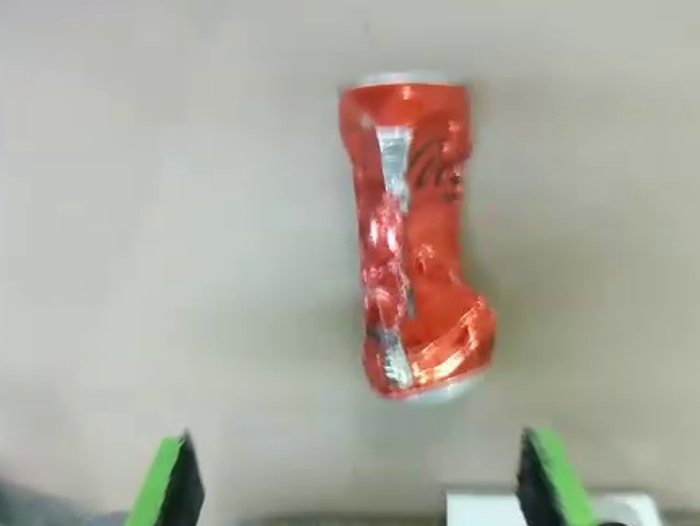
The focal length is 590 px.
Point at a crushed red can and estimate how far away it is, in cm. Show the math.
Location: (412, 233)
Edges: (404, 81), (434, 387)
Size in the image = sqrt((434 - 404)^2 + (387 - 81)^2) = 307 px
Real size: about 11.7 cm
Depth = focal length * real size / size in the image = 590 * 11.7 / 307 = 22.5 cm
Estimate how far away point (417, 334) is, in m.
0.229
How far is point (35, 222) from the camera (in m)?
0.284
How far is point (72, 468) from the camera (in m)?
0.310
